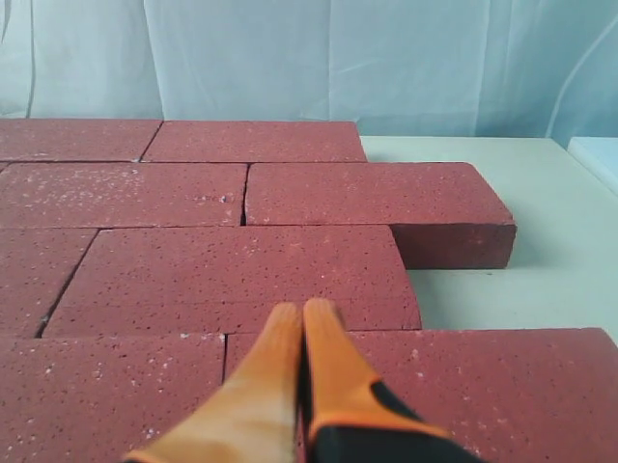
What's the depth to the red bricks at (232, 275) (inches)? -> 13.4 in
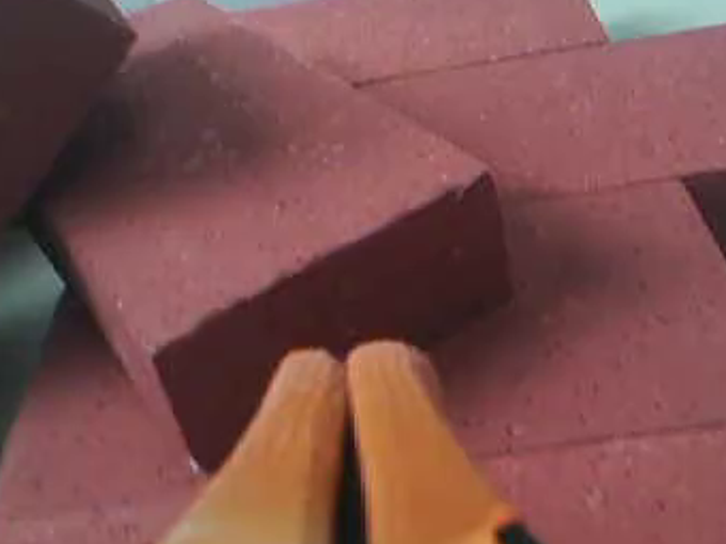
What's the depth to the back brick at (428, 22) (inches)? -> 20.9 in
